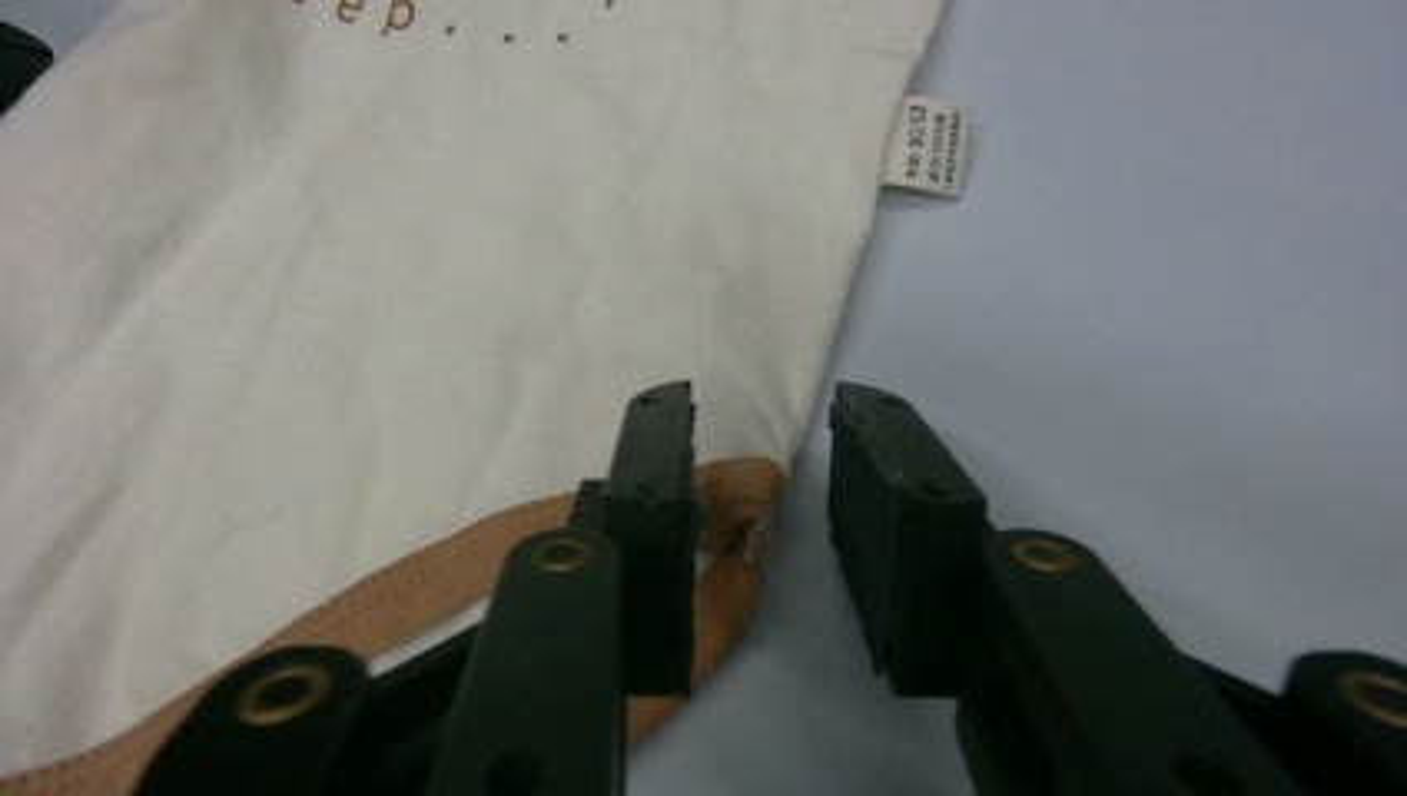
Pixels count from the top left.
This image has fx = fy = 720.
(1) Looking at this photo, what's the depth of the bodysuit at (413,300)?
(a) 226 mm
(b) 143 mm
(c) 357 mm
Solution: (b) 143 mm
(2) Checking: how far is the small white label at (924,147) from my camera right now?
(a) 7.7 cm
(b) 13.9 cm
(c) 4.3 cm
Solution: (b) 13.9 cm
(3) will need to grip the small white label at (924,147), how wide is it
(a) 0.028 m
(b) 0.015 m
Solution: (b) 0.015 m
